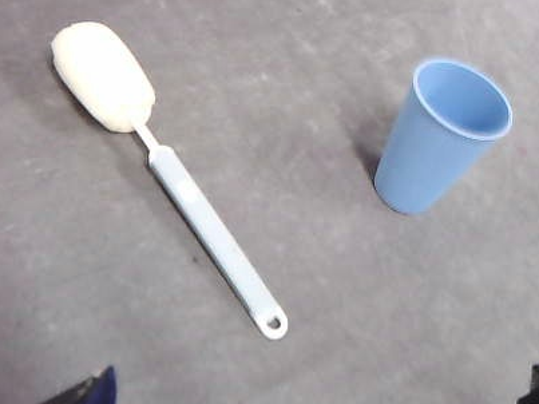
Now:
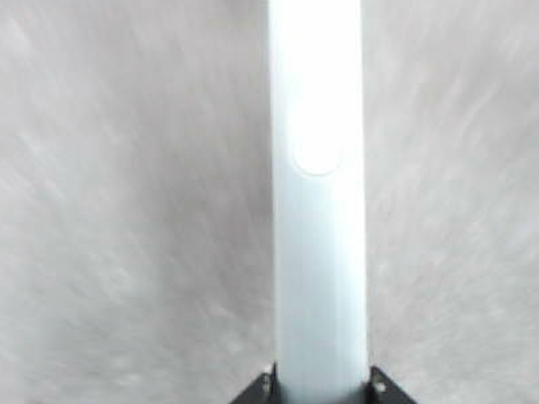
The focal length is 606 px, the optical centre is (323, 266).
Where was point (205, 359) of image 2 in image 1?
[112, 312]
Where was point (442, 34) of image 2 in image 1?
[267, 116]
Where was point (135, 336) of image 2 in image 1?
[54, 297]
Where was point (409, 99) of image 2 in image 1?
[249, 153]
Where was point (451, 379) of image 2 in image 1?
[295, 323]
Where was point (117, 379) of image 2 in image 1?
[40, 327]
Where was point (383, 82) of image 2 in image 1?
[230, 142]
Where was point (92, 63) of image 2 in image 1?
[8, 115]
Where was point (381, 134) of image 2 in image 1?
[232, 172]
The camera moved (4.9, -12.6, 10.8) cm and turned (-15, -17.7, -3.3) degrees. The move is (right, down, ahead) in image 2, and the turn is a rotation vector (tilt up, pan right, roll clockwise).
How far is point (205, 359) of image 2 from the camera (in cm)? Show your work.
Same point in image 1: (112, 312)
Lens distortion: small
With the camera's turn undone = (112, 312) rotated by (15, 17.7, 3.3) degrees = (309, 146)
Parallax in y = 146 - 359 = -213 px
Pixels from centre = 146 - 266 = -120 px
Depth = (focal length * move down - pixels from centre * move ahead) / parallax = (606 * (-12.6) - (-120) * 10.8) / (-213) = (-7635.6 - (-1296)) / (-213) = -6339.6 / (-213) = 29.8 cm
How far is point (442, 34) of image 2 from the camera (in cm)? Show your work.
Same point in image 1: (267, 116)
Lens distortion: small
With the camera's turn undone = (267, 116) rotated by (15, 17.7, 3.3) degrees = (477, -73)
Parallax in y = -73 - 34 = -107 px
Pixels from centre = -73 - 266 = -339 px
Depth = (focal length * move down - pixels from centre * move ahead) / parallax = (606 * (-12.6) - (-339) * 10.8) / (-107) = (-7635.6 - (-3661.2)) / (-107) = -3974.4 / (-107) = 37.1 cm
